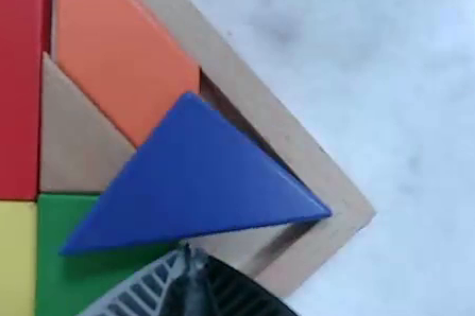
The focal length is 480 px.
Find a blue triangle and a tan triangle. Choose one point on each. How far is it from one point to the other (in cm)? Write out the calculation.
Blue triangle: pixel (199, 178), depth ~ 10.6 cm
Tan triangle: pixel (85, 151), depth ~ 10.9 cm
Gap across the image ~ 2.6 cm
Depth gap = 10.9 - 10.6 = 0.3 cm
Distance = sqrt(gap across the image**2 + depth gap**2) = sqrt(2.6**2 + 0.3**2) = 2.6 cm
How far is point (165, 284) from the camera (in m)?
0.110
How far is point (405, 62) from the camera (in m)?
0.121
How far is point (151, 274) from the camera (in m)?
0.110
